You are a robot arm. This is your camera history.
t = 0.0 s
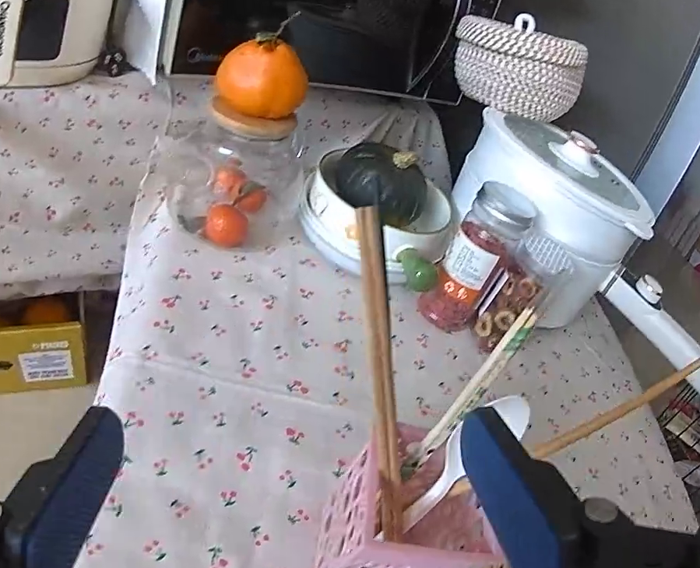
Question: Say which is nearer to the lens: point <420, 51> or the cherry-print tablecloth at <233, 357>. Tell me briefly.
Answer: The cherry-print tablecloth at <233, 357> is in front.

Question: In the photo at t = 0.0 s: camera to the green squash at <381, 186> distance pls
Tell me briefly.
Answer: That's 456 mm.

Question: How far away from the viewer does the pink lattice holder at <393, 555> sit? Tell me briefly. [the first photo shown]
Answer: Its depth is about 201 mm.

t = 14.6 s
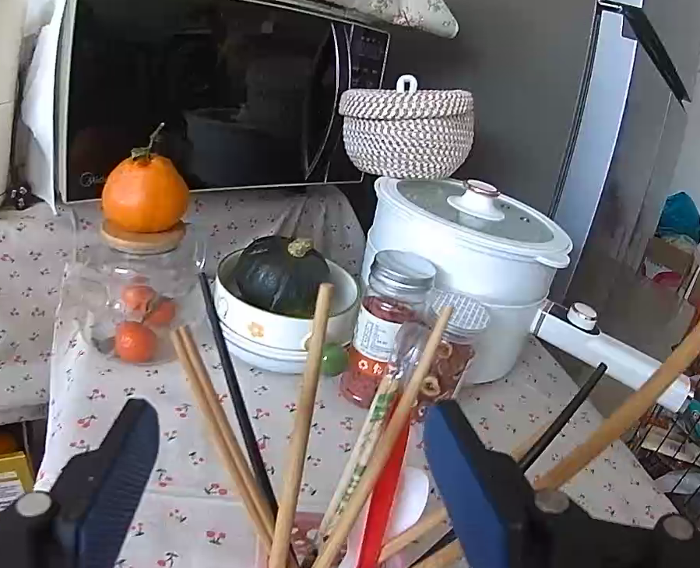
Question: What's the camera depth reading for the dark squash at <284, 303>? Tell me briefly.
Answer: Around 460 mm.

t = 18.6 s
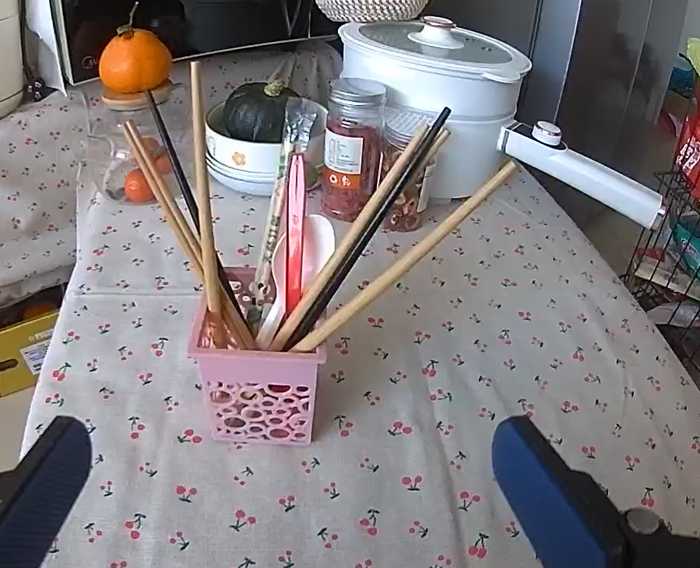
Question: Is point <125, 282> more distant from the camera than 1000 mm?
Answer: No

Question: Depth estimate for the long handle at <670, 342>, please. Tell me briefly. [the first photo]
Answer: It's about 451 mm away.

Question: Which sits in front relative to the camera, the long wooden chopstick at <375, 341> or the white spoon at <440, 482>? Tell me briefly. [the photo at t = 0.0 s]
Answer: The long wooden chopstick is nearer the lens.

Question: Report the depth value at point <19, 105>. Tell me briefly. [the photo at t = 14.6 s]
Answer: It's roughly 460 mm from the lens.

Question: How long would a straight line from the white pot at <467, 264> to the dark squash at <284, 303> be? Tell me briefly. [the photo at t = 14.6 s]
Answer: Around 179 mm.

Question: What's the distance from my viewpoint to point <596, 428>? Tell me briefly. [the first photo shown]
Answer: Estimated at 206 mm.

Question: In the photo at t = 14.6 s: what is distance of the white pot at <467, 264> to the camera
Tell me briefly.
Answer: 442 mm or so.

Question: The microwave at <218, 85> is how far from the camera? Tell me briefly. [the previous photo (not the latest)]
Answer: Close to 510 mm.

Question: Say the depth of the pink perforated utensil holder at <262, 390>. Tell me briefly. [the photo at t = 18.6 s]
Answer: The camera is 278 mm from the pink perforated utensil holder at <262, 390>.

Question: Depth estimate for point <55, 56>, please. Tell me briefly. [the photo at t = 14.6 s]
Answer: About 379 mm from the camera.

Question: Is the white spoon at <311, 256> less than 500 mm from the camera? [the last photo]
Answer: Yes

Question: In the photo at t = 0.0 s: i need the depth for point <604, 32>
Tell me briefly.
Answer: I'd say 623 mm.

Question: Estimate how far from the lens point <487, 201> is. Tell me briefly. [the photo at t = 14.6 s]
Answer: Its depth is about 507 mm.

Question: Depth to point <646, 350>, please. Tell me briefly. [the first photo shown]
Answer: The camera is 1069 mm from point <646, 350>.

